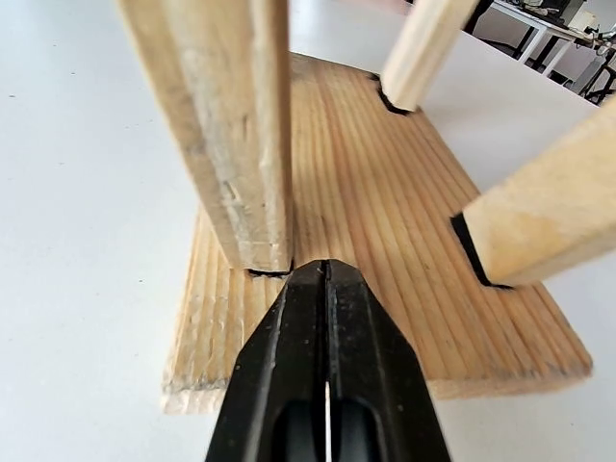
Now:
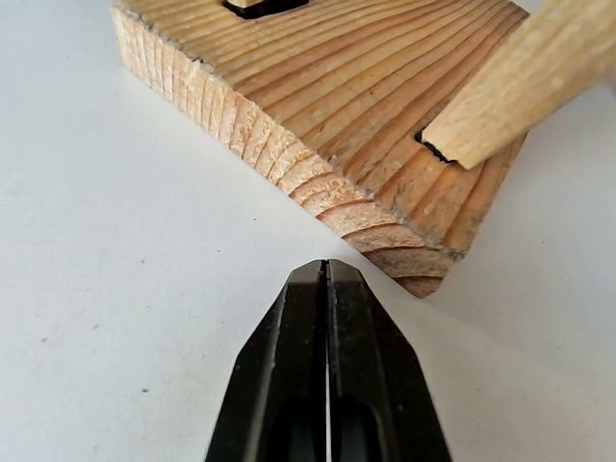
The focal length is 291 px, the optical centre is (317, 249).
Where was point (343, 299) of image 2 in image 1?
on the gripper
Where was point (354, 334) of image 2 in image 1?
on the gripper
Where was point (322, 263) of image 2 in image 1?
on the gripper
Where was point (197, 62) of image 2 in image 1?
moved
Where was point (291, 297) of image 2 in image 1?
on the gripper
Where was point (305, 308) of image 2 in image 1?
on the gripper
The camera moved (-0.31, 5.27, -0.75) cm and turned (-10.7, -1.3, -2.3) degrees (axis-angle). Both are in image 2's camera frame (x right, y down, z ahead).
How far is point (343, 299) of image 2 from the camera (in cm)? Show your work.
Match in image 1: it moves with the camera, so can't triangulate
Estimated depth ≈ 7.0 cm
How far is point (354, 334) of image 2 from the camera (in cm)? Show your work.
Match in image 1: it moves with the camera, so can't triangulate
Estimated depth ≈ 6.3 cm
